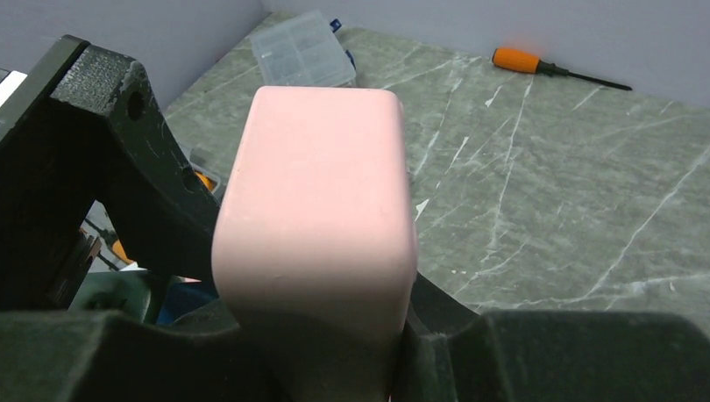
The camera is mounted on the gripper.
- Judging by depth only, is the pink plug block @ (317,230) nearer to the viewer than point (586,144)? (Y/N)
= Y
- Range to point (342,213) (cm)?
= 5.8
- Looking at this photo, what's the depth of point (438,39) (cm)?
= 62.0
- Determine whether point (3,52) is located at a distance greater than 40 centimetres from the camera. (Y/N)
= Y
